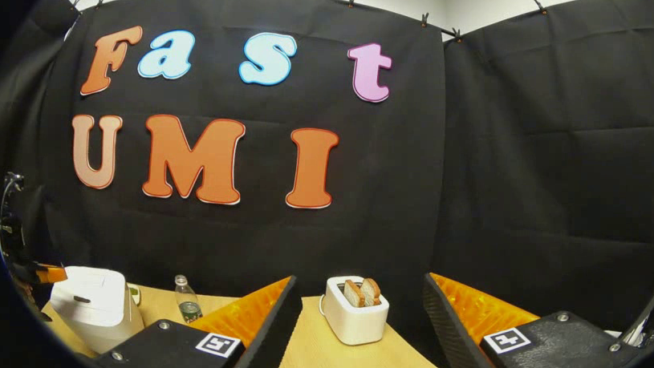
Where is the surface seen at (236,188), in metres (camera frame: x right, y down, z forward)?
(-0.292, 0.021, 0.799)

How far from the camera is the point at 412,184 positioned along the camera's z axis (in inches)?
38.60

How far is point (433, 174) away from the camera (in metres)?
1.01

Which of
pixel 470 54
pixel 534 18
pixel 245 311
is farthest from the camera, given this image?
pixel 470 54

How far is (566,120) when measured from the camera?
20.74 inches

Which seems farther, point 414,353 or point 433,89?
point 433,89

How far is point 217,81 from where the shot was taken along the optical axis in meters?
0.74

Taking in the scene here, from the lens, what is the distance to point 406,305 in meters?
1.02

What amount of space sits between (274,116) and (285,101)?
6.8 cm

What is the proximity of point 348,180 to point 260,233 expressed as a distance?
370 mm

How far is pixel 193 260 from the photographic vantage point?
787 millimetres

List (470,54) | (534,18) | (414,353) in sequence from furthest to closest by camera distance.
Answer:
(470,54), (534,18), (414,353)

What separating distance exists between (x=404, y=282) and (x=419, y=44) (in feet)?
3.96

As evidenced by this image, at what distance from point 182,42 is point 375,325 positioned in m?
1.14

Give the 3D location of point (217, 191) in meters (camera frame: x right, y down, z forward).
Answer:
(-0.354, 0.031, 0.780)

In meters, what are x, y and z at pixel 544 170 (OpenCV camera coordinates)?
(0.683, -0.033, 0.607)

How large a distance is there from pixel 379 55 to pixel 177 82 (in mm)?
765

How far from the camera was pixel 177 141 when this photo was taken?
2.371 feet

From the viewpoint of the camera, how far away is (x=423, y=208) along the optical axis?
100.5 centimetres

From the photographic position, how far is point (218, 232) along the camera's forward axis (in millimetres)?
801

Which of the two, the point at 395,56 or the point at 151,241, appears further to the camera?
the point at 395,56

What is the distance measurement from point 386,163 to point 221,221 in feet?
2.07

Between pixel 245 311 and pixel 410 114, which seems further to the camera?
pixel 410 114
